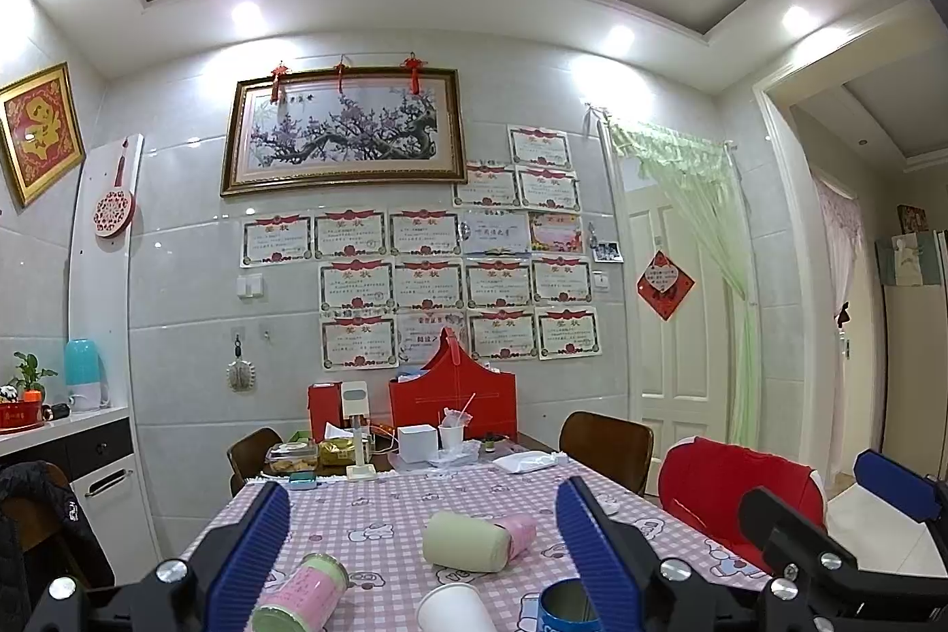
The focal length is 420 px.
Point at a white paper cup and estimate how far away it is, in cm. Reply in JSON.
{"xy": [461, 631], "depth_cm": 33.1}
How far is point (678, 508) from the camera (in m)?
0.77
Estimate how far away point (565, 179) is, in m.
1.58
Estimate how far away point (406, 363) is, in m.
1.54
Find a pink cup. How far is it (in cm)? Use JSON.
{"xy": [520, 534], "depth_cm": 54.9}
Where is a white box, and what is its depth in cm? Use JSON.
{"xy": [417, 443], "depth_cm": 113.8}
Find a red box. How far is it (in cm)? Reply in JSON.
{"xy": [452, 396], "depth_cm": 134.5}
